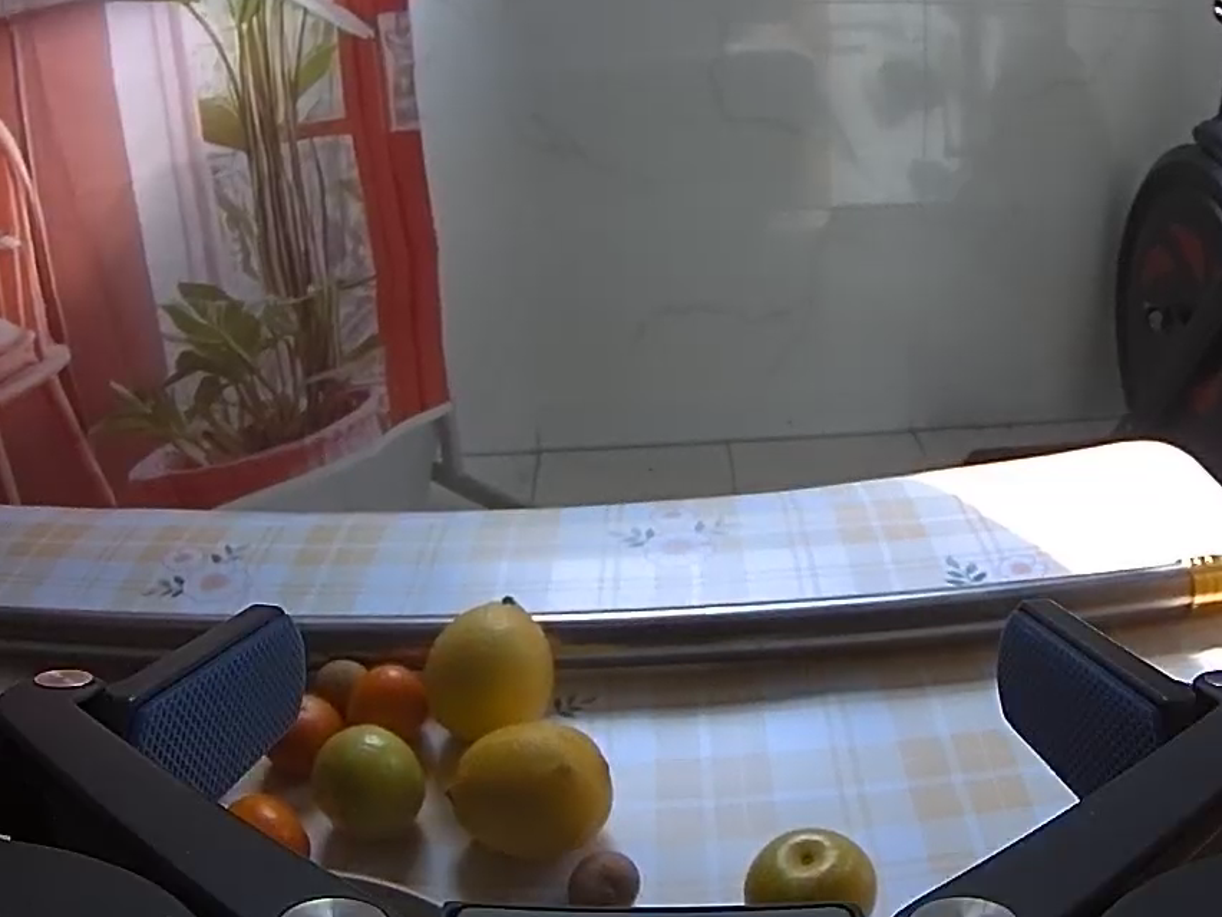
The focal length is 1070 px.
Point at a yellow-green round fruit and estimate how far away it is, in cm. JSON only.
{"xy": [488, 675], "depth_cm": 43.2}
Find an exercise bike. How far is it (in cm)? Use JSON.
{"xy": [1221, 247], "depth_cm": 115.4}
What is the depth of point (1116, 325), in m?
1.464
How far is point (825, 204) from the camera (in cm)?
153.5
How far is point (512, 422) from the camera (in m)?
1.648
